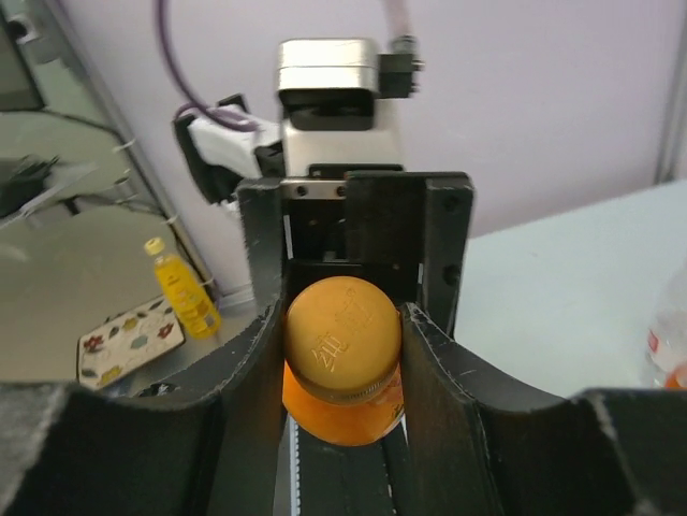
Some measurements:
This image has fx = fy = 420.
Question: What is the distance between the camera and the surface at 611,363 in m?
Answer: 0.576

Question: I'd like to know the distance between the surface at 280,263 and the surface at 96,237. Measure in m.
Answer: 0.778

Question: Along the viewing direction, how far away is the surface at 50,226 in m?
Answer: 0.775

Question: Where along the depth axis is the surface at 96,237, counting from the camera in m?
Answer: 0.818

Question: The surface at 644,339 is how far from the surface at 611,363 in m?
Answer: 0.068

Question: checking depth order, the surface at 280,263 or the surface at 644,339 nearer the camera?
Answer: surface at 280,263

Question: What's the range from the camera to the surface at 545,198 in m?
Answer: 0.914

